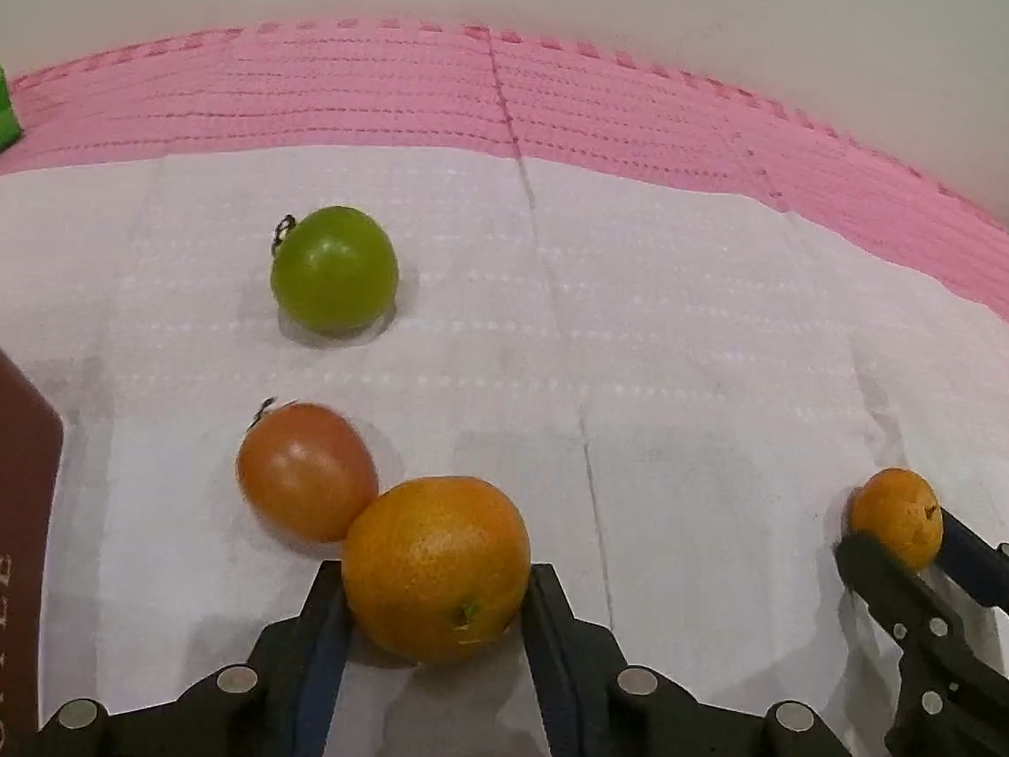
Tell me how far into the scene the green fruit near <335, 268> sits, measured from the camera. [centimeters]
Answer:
It's about 13.6 cm away.
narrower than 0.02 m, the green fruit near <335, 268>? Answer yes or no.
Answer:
No
